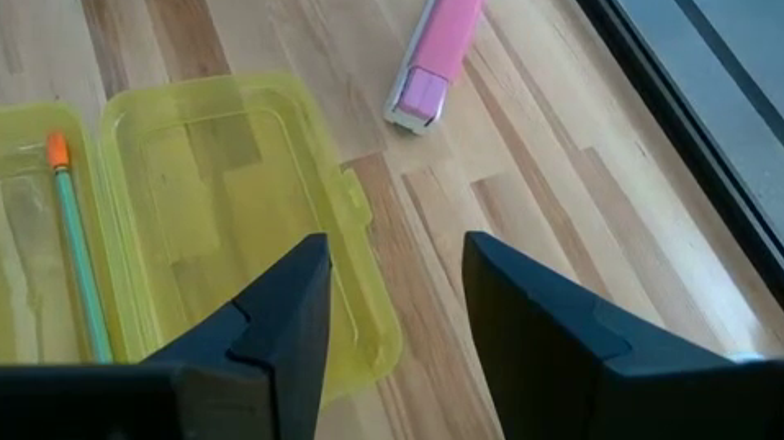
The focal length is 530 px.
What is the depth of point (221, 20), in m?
0.413
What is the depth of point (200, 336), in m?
0.065
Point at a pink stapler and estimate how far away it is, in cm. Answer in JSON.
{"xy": [432, 64], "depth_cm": 36.4}
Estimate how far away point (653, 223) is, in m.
0.403
